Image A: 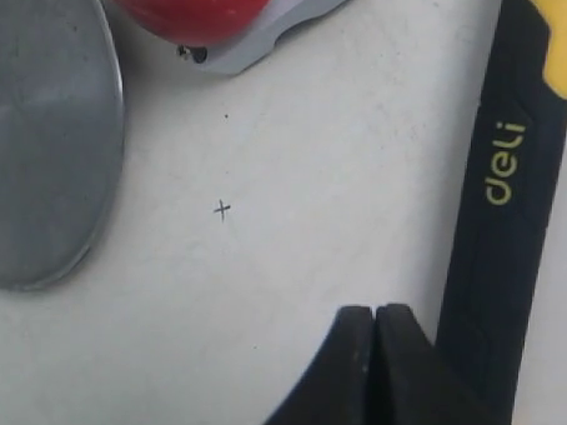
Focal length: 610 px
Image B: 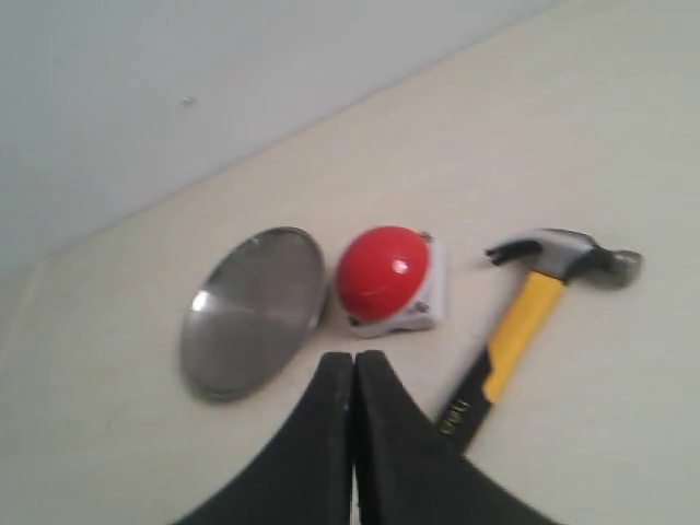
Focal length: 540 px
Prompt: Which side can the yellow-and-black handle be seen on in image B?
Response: Right.

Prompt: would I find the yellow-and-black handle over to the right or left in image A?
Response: Right.

